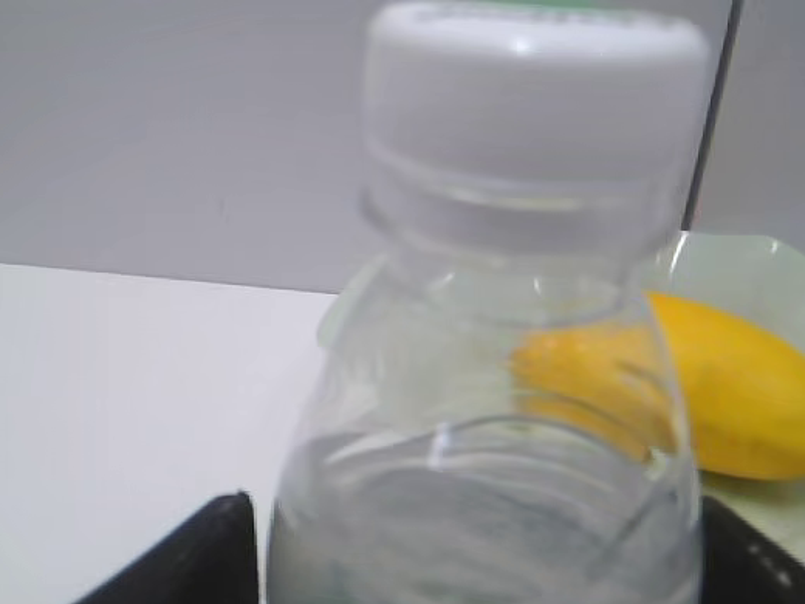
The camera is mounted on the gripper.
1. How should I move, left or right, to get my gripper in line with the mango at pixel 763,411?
Right.
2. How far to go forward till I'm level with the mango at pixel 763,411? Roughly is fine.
0.12 m.
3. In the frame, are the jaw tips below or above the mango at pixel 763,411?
Below.
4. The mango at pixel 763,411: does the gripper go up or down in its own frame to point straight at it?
Down.
